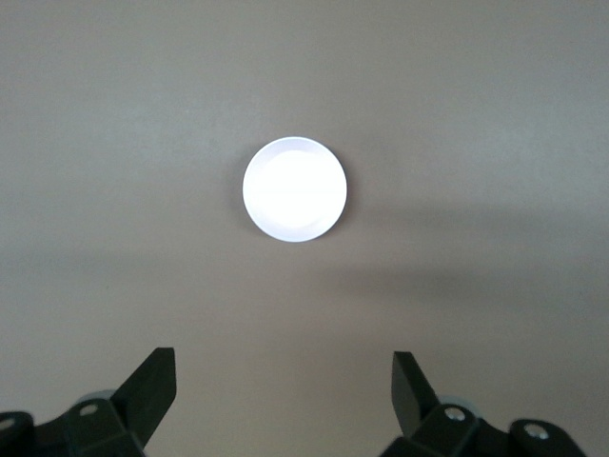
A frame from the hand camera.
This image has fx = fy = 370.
- camera depth of pixel (472,304): 19.2 inches
- measured depth of pixel (147,424): 4.9 inches
- range to pixel (256,15): 17.1 inches
- measured depth of pixel (197,437): 20.9 inches
- camera range to pixel (125,334): 20.0 inches
- true distance pixel (256,15) to pixel (197,437): 22.5 inches
